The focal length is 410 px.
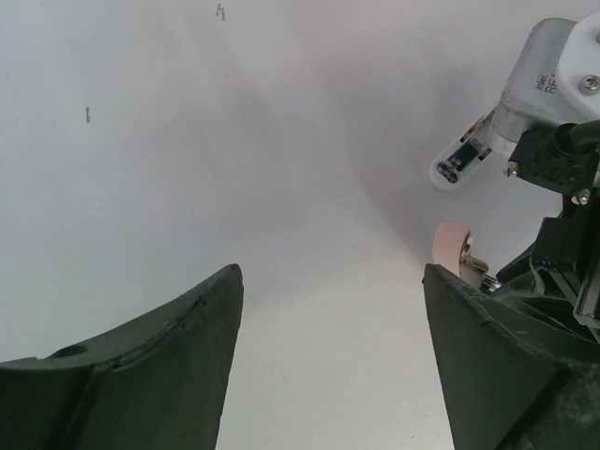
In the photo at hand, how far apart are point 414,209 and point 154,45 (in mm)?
234

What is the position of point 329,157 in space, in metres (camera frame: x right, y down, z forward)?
(0.022, -0.050, 0.298)

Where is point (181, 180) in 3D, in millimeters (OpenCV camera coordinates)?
(-81, -31, 290)

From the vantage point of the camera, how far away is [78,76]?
12.24 inches

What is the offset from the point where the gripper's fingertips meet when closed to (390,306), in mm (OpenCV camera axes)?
(49, 36, 119)

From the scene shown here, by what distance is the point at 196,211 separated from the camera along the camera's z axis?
0.930 ft

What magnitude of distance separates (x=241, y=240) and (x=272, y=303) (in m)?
0.05

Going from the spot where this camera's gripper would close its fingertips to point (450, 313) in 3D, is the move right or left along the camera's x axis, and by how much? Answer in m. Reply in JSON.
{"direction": "right", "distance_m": 0.030}

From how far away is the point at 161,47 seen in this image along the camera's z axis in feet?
1.05

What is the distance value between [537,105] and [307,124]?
21.3cm

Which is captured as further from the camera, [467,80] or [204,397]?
[467,80]

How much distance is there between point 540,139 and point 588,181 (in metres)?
0.02

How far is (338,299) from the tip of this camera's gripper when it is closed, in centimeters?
12.4

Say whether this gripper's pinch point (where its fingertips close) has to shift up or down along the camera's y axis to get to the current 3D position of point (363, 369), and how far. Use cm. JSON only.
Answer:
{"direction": "down", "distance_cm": 7.4}

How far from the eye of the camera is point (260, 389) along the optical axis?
0.25 meters

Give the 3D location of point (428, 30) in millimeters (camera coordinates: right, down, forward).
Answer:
(110, -166, 336)

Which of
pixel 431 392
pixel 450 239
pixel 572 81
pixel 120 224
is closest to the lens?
pixel 572 81

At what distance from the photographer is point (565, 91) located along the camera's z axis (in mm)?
104

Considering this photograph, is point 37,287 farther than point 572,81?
Yes

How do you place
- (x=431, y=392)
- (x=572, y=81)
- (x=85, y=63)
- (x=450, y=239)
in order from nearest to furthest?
(x=572, y=81)
(x=450, y=239)
(x=431, y=392)
(x=85, y=63)

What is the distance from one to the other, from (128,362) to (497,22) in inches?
15.56

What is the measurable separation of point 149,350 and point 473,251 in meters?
0.25

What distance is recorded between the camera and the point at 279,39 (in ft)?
1.07

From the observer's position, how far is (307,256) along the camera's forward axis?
27.6 cm

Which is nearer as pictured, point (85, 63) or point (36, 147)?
point (36, 147)

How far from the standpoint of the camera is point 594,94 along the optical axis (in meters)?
0.10

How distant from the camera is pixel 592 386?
0.05 metres
